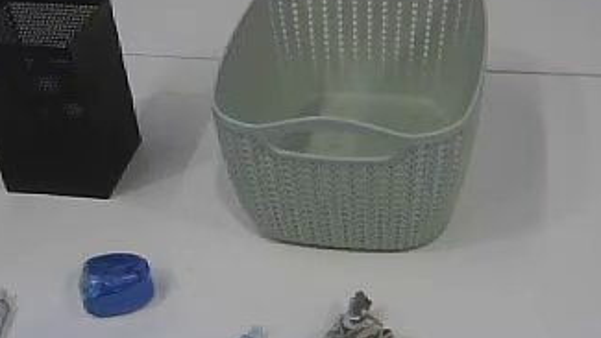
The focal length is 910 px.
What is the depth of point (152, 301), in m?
0.526
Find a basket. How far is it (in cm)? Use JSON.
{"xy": [346, 104], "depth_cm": 67.5}
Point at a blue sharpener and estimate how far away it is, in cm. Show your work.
Pixel: (115, 279)
Edge pixels: (82, 290), (151, 276)
Size in pixels = sqrt((151 - 82)**2 + (290 - 276)**2) = 70 px
True size ~ 3.8 cm
Distance from the camera = focal length * true size / size in pixels = 910 * 3.8 / 70 = 49.4 cm
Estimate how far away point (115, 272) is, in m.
0.510
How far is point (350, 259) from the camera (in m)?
0.549
